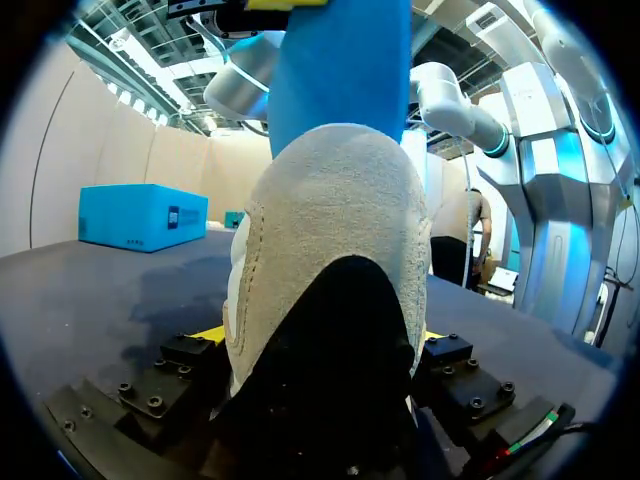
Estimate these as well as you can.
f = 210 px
Prompt: Which has the lower depth value, the surface at (188, 159) or the surface at (146, 290)?
Response: The surface at (146, 290)

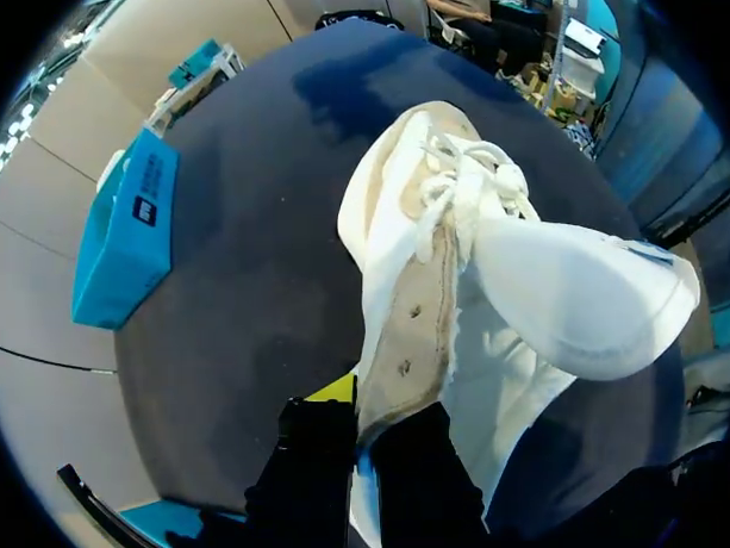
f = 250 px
Prompt: Which has the lower depth value, the surface at (309, 131) or the surface at (226, 428)?
Response: The surface at (226, 428)

